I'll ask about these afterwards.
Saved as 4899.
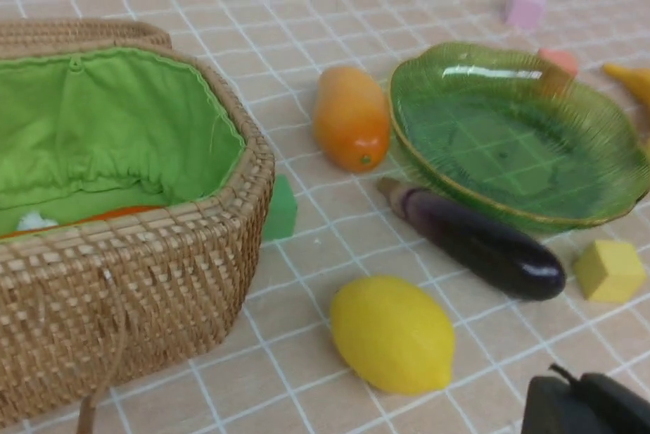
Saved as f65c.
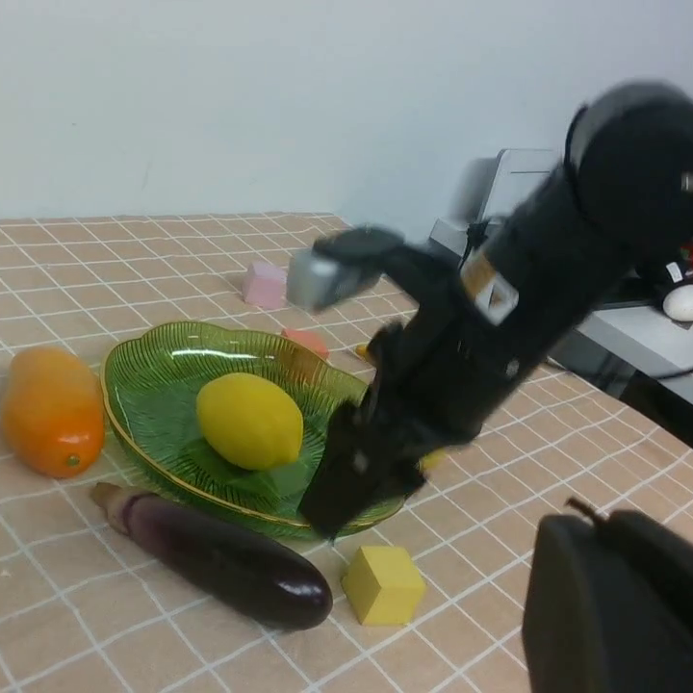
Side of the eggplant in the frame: left.
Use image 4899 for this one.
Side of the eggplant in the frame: right.
